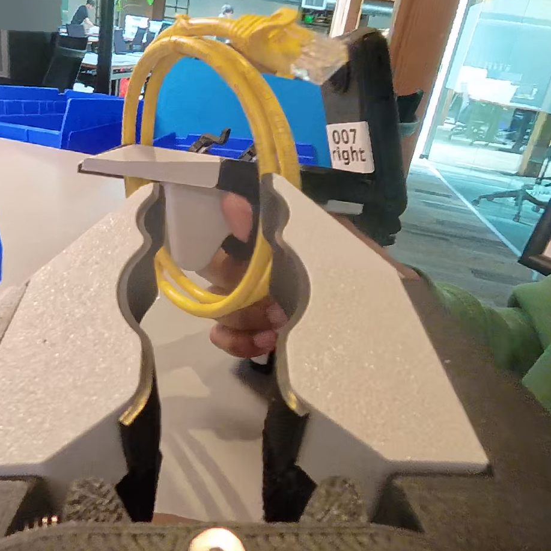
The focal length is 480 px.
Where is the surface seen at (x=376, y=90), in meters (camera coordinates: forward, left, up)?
(0.274, -0.055, 0.106)

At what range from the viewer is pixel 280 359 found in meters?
0.080

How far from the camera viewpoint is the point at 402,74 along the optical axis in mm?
1644

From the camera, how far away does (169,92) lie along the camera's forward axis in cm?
91.2

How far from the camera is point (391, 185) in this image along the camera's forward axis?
294 mm

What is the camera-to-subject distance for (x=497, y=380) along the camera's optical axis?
8.1 centimetres

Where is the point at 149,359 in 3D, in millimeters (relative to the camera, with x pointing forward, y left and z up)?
(78, 21, -13)

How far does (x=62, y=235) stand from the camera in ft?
1.404

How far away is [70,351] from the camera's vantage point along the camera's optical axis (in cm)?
7.7

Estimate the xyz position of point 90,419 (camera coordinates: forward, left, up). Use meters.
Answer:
(0.068, 0.027, -0.020)

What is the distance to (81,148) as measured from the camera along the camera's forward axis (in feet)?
2.401

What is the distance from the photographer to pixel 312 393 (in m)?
0.075
